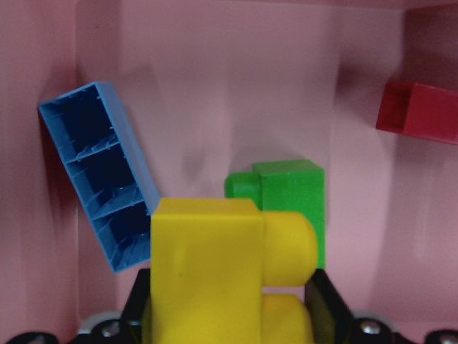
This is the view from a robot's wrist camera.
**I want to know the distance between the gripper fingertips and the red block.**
15.0 cm

